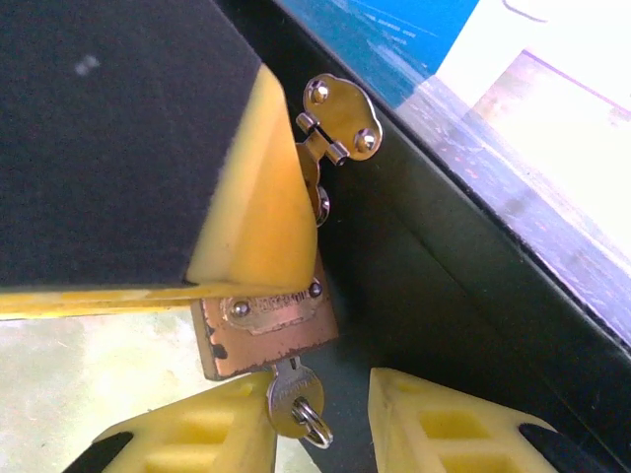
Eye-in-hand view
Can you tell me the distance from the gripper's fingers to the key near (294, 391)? 1.3 cm.
